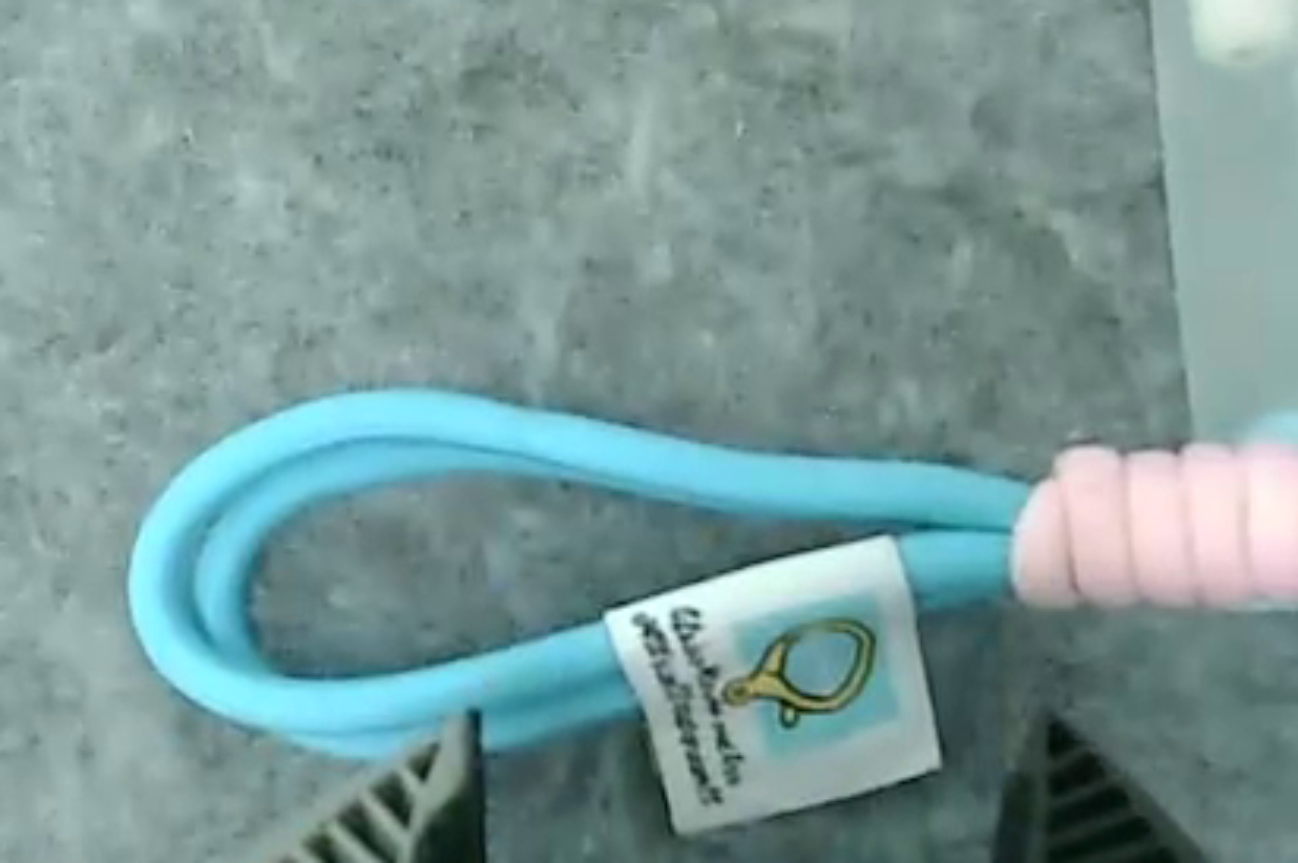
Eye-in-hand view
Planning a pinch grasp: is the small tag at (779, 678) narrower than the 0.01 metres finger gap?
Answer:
nope
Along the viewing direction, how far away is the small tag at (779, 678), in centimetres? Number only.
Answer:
14.4
